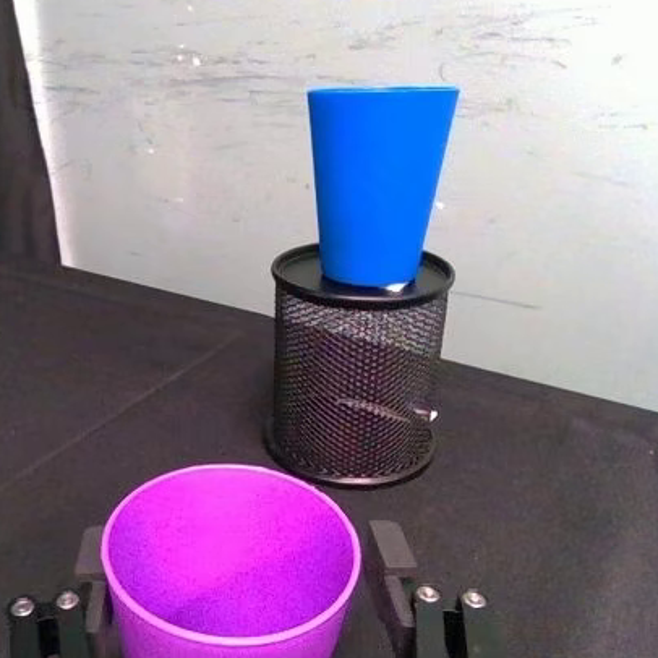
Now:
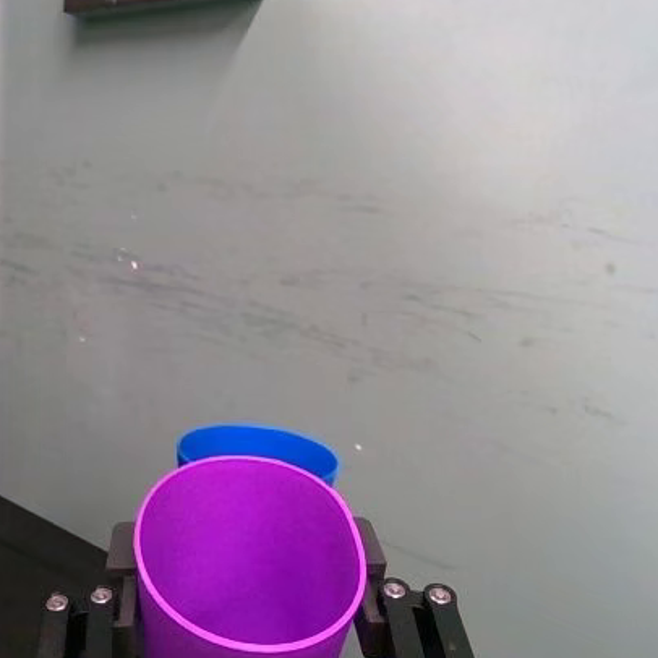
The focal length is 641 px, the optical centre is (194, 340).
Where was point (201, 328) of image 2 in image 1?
[270, 114]
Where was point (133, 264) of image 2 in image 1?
[195, 61]
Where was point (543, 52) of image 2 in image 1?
out of view
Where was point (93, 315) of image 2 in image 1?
[158, 123]
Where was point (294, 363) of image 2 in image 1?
hidden
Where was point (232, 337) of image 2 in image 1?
[303, 118]
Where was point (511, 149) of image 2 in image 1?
out of view
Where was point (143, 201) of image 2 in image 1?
out of view
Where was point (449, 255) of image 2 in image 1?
out of view
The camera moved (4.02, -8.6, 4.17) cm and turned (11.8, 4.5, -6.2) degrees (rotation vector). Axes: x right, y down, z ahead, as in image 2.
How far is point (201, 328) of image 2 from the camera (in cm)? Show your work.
In image 1: (270, 114)
Lens distortion: small
Corrected for the turn = (270, 114) rotated by (-11.8, -4.5, 6.2) degrees = (233, 261)
Shift in y = 261 − 328 = -67 px
Pixels from centre = 261 − 340 = -79 px
Depth = (focal length × move down − pixels from centre × move ahead) / shift = (641 × (-8.6) − (-79) × 4.17) / (-67) = (-5512.6 − (-329.43)) / (-67) = -5183.17 / (-67) = 77.4 cm
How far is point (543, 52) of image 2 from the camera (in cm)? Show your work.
In image 1: out of view, so can't triangulate
Estimated depth ≈ 51.7 cm
